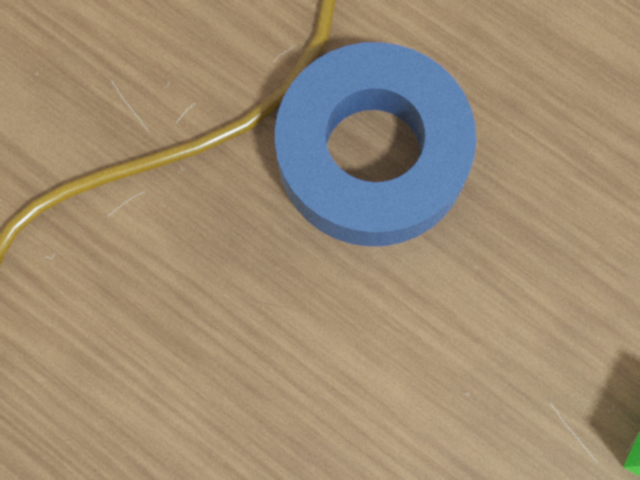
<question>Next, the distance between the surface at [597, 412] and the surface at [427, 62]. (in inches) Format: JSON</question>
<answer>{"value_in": 4.9}</answer>
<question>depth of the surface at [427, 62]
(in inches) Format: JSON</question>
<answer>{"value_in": 12.8}</answer>
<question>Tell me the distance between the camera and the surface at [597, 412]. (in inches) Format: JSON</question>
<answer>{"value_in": 12.4}</answer>
